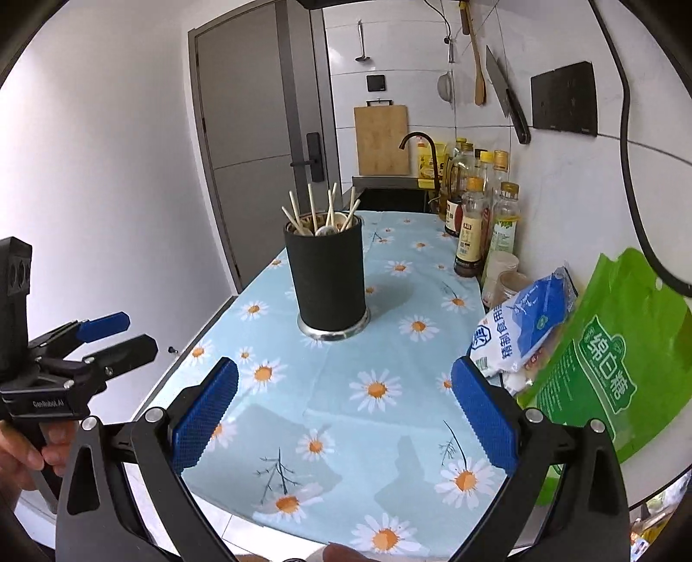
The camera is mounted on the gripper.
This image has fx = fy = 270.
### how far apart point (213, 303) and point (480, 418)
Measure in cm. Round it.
202 cm.

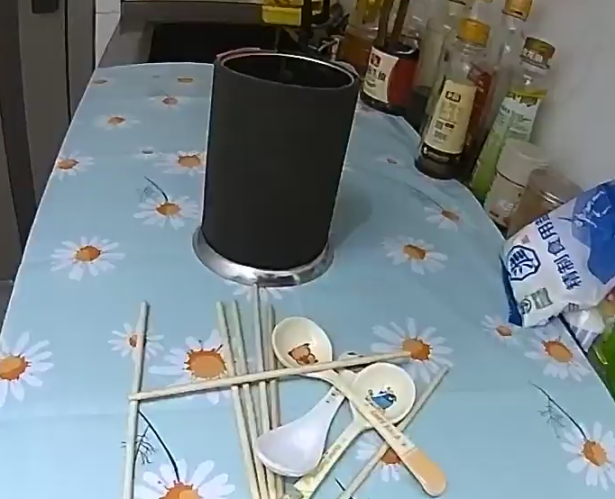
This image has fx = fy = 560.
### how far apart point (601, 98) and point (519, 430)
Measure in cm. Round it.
36 cm.

